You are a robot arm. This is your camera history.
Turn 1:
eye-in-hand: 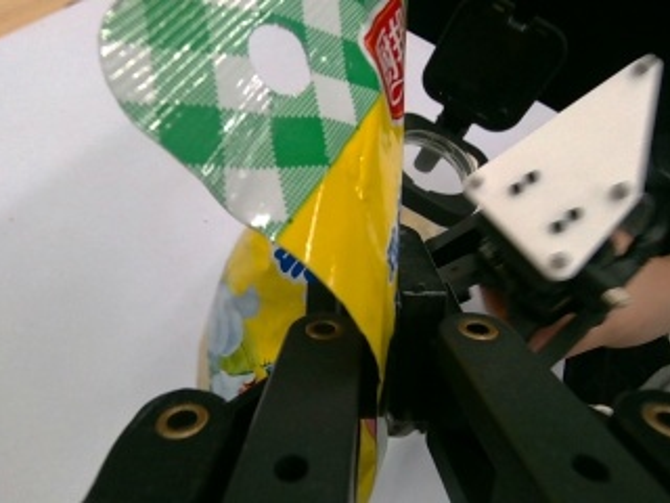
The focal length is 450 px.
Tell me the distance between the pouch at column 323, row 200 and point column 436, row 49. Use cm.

26.8 centimeters

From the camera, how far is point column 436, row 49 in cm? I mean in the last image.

29.8 centimeters

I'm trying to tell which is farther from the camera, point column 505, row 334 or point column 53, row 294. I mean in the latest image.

Point column 53, row 294

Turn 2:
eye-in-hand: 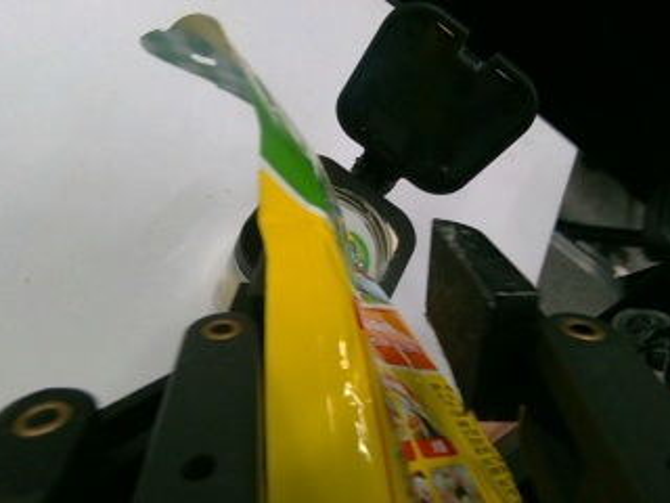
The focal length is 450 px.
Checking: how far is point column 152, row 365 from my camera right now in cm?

23.5 centimeters

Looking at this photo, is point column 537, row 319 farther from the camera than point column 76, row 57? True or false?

False

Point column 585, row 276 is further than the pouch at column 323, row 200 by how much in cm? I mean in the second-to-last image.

11.7 centimeters

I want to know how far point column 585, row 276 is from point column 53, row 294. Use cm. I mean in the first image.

27.5 centimeters

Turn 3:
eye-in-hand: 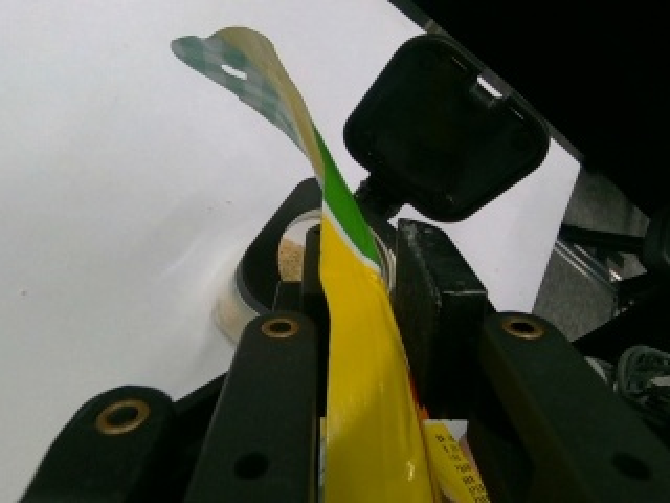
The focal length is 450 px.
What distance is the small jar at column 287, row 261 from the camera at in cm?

20.2 centimeters

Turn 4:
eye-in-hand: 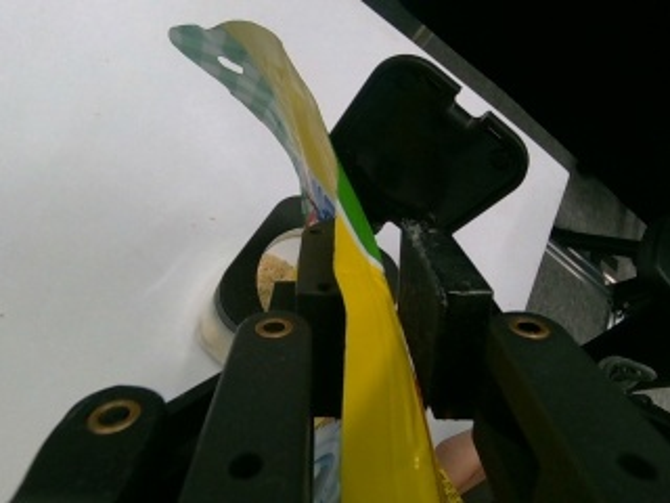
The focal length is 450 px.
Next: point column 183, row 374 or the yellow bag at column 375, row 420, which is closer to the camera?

The yellow bag at column 375, row 420

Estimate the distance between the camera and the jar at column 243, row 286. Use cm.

19.4 centimeters

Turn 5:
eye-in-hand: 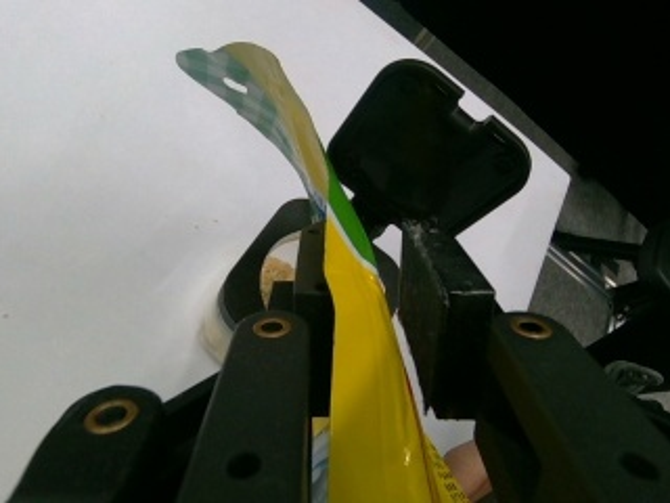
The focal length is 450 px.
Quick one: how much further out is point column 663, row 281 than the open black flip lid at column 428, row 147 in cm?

14.8 centimeters

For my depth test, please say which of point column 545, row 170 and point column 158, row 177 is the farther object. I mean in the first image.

Point column 158, row 177

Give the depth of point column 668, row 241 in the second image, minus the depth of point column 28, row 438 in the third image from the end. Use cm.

13.2 centimeters

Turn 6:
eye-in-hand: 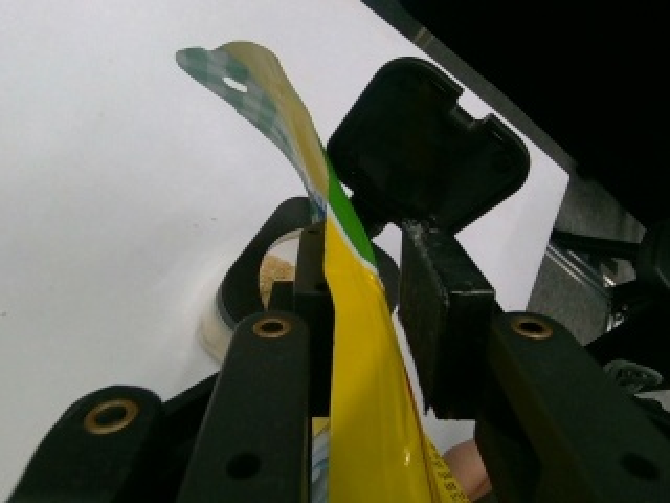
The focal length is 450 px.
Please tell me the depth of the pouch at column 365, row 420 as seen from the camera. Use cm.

7.0 centimeters

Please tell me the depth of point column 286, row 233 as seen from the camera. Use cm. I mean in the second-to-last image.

21.0 centimeters

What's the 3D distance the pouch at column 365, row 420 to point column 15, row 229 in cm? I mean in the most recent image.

24.4 centimeters

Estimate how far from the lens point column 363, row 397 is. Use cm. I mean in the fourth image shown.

6.9 centimeters

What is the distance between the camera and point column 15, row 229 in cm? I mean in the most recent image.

23.6 centimeters

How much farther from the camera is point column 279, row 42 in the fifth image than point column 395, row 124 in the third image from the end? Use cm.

16.9 centimeters

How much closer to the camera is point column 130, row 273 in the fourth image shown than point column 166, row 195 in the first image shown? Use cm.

6.5 centimeters

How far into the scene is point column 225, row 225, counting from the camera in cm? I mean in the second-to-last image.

28.6 centimeters

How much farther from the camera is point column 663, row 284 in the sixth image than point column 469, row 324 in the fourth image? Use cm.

25.9 centimeters

